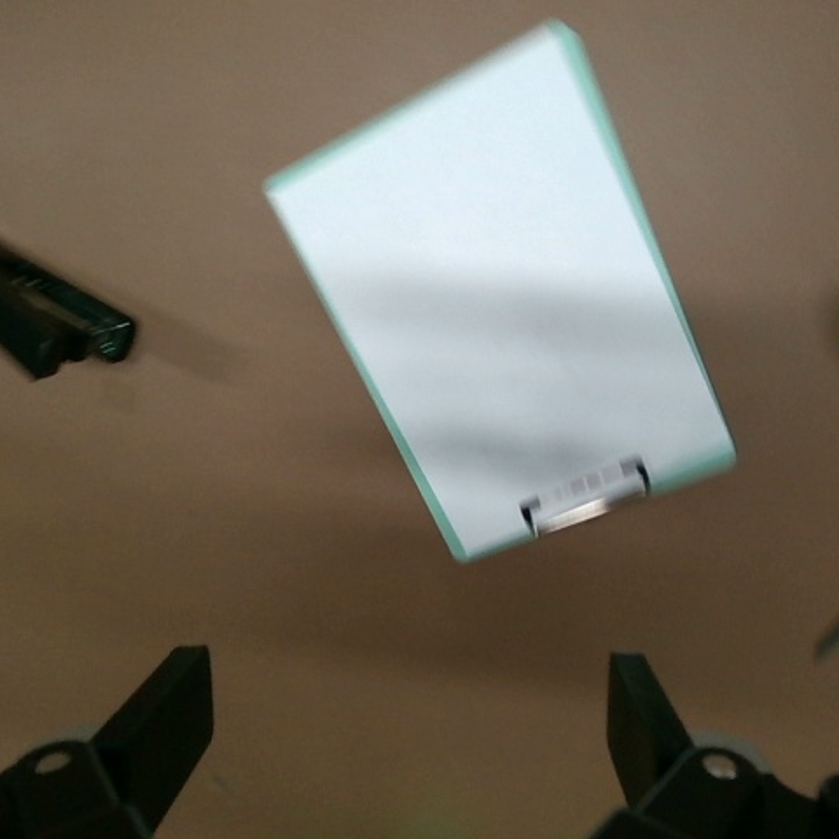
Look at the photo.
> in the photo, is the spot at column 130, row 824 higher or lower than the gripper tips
lower
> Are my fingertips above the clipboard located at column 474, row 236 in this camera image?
no
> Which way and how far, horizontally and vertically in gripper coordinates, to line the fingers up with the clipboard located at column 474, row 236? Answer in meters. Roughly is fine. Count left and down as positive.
-0.02, -0.15
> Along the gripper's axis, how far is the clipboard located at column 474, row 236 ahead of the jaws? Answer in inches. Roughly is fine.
12
